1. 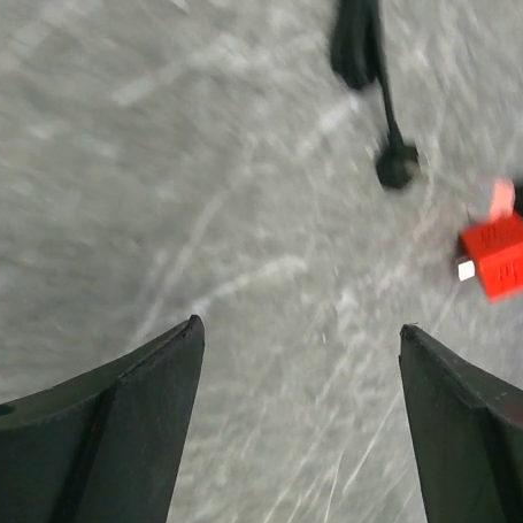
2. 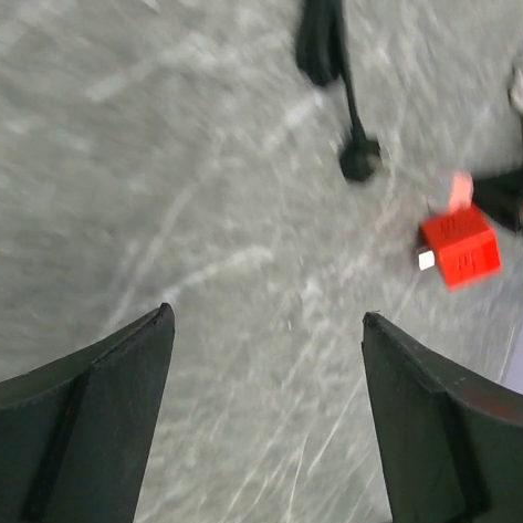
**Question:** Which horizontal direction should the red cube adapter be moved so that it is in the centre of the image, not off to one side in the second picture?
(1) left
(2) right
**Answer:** 1

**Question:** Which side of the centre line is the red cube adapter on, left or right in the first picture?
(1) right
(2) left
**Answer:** 1

